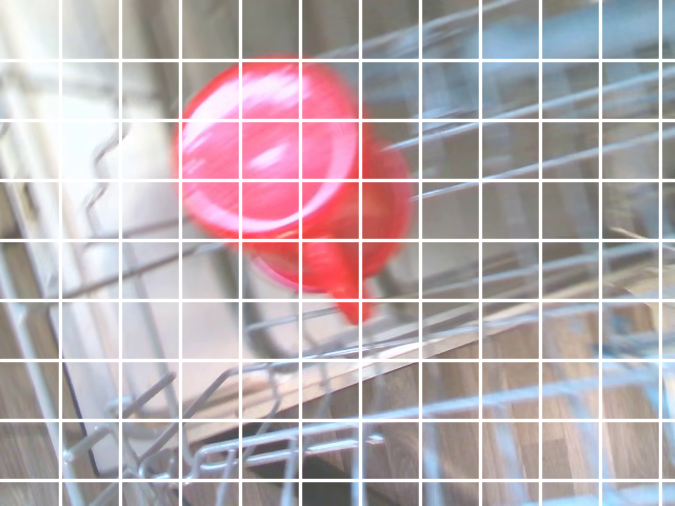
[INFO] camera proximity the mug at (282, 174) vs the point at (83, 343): The mug at (282, 174).
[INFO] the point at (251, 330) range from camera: 0.468 metres.
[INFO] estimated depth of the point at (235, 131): 0.252 metres.
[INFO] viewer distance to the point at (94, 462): 0.487 metres.
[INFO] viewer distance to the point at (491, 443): 0.984 metres.
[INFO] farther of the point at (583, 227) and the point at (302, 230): The point at (583, 227).
